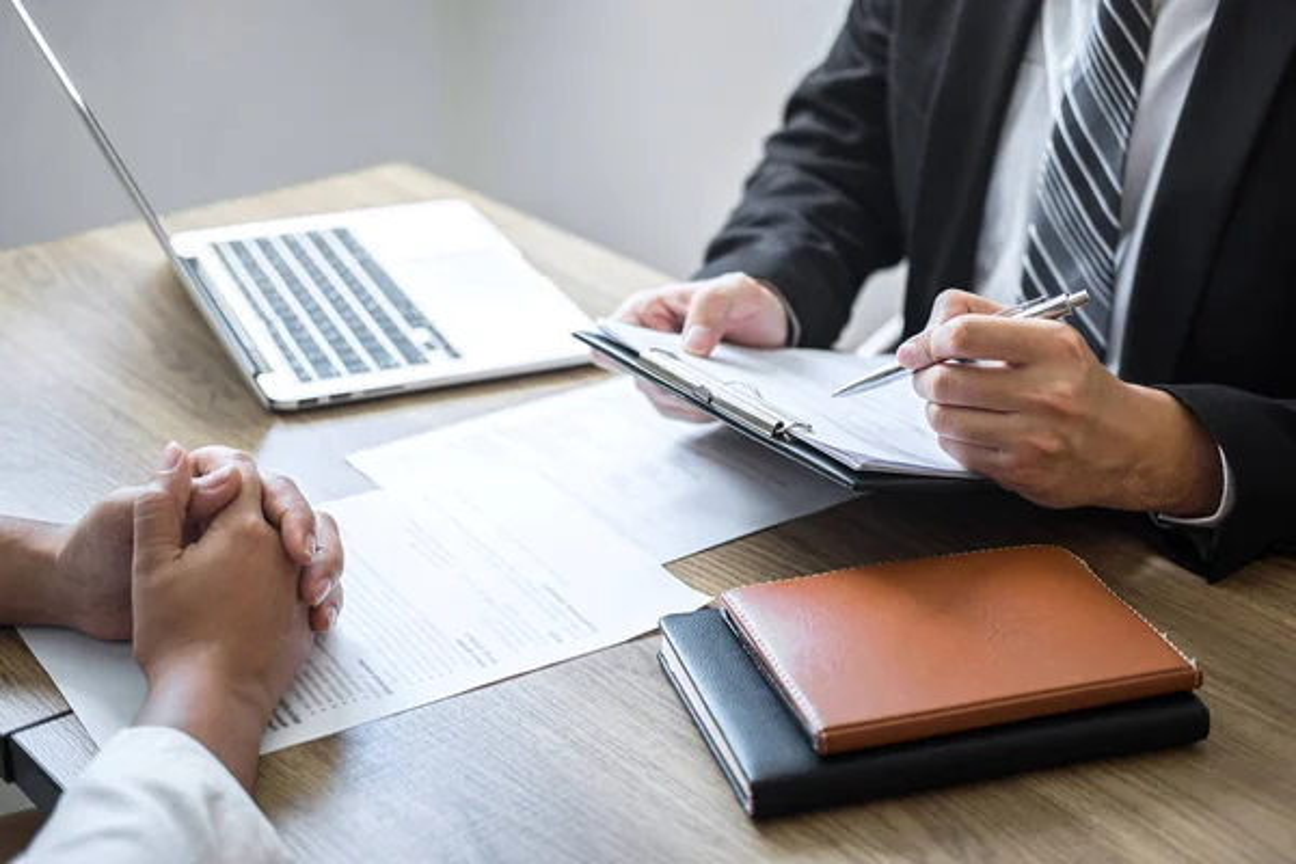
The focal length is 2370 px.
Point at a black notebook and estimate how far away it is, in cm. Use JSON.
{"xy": [880, 770], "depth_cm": 92.5}
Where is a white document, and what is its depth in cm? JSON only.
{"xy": [424, 614], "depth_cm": 103.9}
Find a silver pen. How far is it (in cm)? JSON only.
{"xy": [1014, 312], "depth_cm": 110.0}
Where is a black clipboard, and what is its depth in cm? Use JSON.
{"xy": [754, 417], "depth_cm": 108.0}
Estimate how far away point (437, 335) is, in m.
1.317
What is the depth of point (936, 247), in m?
1.406
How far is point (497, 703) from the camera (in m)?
0.984
